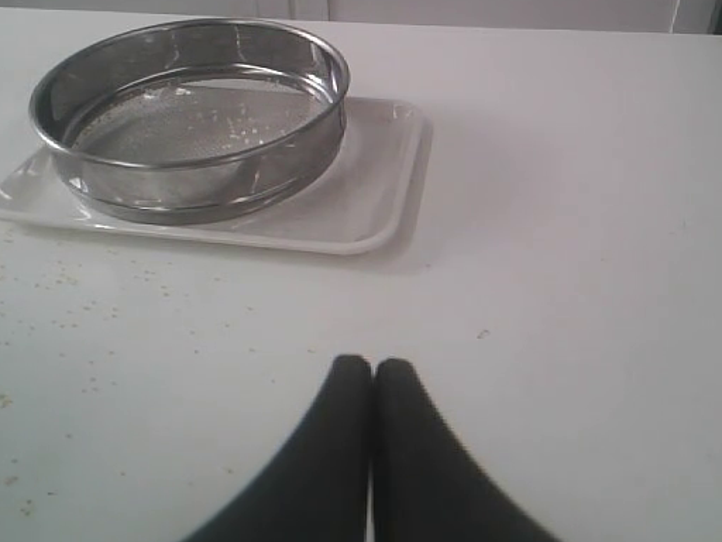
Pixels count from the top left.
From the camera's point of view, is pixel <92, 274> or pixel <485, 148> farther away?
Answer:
pixel <485, 148>
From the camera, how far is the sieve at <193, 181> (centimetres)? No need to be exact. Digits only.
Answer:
42
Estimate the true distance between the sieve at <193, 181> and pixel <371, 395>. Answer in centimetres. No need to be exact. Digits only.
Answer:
34
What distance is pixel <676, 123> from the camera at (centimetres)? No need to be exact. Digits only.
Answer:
52
